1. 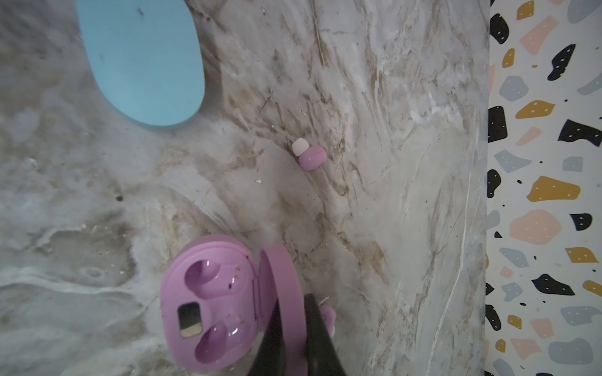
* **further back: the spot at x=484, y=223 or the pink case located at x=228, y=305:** spot at x=484, y=223
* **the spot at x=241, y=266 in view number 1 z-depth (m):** 0.095
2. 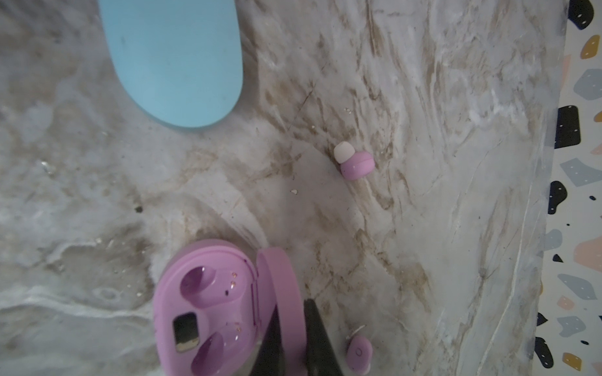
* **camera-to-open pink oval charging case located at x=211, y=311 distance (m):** 0.089
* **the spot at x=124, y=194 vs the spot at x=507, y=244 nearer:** spot at x=124, y=194
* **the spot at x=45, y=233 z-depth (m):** 0.076
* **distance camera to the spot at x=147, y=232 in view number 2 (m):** 0.092
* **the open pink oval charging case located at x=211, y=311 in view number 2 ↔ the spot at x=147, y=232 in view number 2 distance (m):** 0.041
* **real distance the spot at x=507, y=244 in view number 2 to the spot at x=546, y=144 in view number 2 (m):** 0.151
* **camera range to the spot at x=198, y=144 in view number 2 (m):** 0.098
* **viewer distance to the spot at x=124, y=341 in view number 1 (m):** 0.106
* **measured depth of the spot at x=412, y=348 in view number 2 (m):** 0.199
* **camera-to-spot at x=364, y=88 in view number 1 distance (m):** 0.192
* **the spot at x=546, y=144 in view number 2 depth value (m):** 0.315
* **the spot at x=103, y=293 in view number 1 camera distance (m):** 0.101
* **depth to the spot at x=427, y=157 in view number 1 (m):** 0.260
